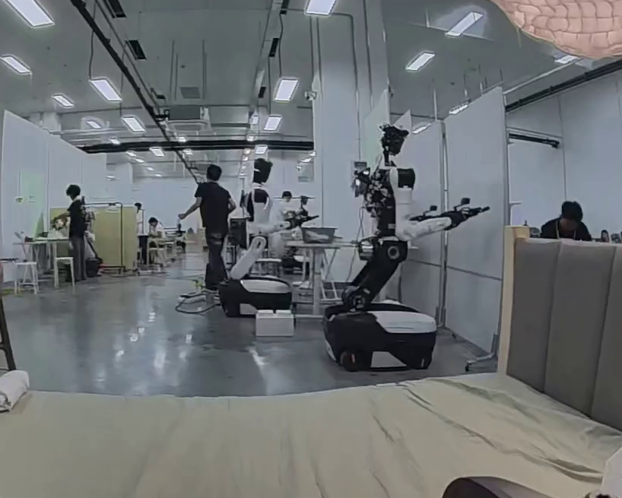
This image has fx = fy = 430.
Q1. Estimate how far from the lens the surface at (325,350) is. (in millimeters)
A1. Estimated at 3052 millimeters.

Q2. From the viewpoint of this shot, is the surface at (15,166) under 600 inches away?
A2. Yep.

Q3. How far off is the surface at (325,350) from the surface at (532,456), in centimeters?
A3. Somewhere around 246.9 centimeters.

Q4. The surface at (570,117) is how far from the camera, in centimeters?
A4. About 709.2 centimeters.

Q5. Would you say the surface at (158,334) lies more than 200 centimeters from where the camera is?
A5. Yep.

